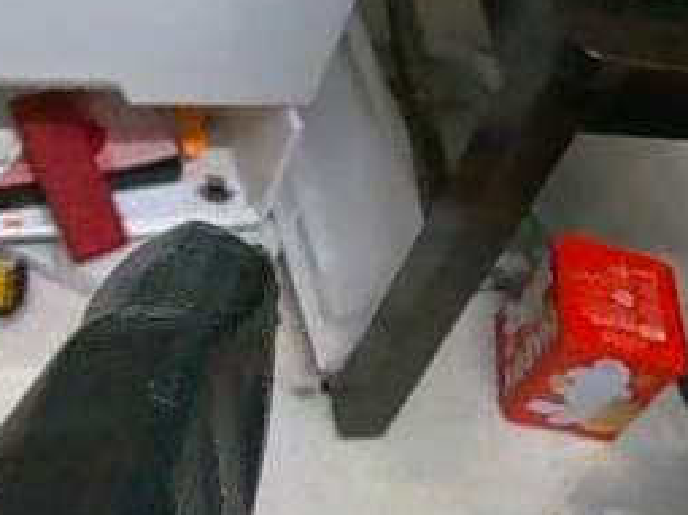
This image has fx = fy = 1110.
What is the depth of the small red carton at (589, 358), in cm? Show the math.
Actual size ~ 16.0 cm
Endpoints: (574, 431), (613, 246)
Apparent size = sqrt((613 - 574)**2 + (431 - 246)**2) = 189 px
Depth = focal length * actual size / apparent size = 1110 * 16.0 / 189 = 94.0 cm
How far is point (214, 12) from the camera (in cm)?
71.5
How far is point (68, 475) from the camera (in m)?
0.063
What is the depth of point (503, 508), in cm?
88.8
